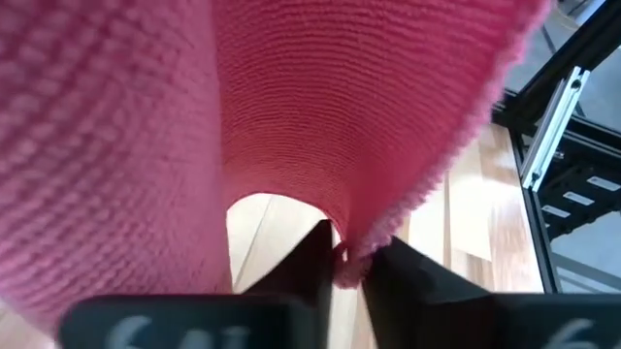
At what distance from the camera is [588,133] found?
0.453m

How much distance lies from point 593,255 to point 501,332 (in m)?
2.041

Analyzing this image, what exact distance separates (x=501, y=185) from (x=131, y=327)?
1.354 feet

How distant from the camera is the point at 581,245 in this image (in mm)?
1538

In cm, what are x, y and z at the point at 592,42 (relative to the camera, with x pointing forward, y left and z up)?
(34.9, -31.3, 15.2)

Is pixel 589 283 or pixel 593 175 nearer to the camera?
pixel 593 175

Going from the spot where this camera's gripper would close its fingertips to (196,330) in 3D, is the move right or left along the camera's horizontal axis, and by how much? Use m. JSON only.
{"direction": "left", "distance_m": 0.023}

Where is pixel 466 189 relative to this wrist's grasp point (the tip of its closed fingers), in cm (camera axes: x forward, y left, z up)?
(24.2, -16.2, 0.6)

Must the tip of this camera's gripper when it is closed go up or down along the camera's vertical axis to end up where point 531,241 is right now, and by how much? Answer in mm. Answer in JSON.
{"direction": "down", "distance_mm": 49}

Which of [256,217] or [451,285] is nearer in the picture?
[451,285]

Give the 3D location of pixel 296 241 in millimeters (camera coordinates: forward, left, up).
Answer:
(266, 14, -54)

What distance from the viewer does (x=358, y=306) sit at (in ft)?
0.804

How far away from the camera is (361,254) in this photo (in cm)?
8.8

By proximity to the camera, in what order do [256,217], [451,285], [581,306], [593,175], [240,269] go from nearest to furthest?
[581,306] → [451,285] → [240,269] → [256,217] → [593,175]

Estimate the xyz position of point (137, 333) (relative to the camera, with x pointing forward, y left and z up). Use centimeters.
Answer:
(3.6, 2.0, -1.8)

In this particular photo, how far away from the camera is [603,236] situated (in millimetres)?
1616

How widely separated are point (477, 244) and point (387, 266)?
0.925ft

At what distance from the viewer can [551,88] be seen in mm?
396

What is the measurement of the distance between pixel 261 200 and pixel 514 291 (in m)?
0.248

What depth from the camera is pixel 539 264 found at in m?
0.314

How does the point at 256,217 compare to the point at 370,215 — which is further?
the point at 256,217

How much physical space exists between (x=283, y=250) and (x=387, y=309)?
0.192 m

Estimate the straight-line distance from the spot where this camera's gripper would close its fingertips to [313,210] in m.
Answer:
0.178

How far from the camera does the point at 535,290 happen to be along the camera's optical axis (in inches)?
11.55

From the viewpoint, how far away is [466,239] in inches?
12.20

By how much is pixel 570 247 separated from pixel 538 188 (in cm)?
153.3

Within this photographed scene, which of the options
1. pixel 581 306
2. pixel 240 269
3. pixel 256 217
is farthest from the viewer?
pixel 256 217
